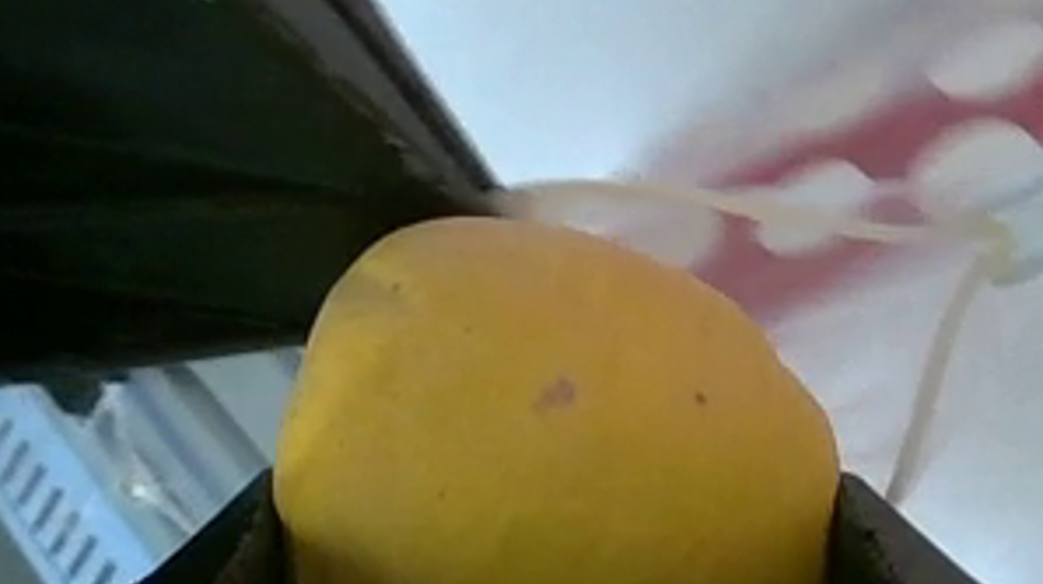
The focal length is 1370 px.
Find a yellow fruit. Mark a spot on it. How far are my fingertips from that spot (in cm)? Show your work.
Where the fingertips would meet: at (561, 572), depth: about 14.9 cm
Yellow fruit: at (561, 477), depth: about 12.9 cm
Forward = object depth - fingertip depth = 12.9 - 14.9 = -2.0 cm
Right of the fingertips: about 0.0 cm
Down from the fingertips: about -1.1 cm
Total distance = sqrt(forward^2 + right^2 + down^2) = sqrt((-2.0)^2 + 0.0^2 + (-1.1)^2) = 2.3 cm
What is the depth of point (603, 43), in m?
0.323
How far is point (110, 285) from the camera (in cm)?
15.5
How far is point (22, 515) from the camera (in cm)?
42.9
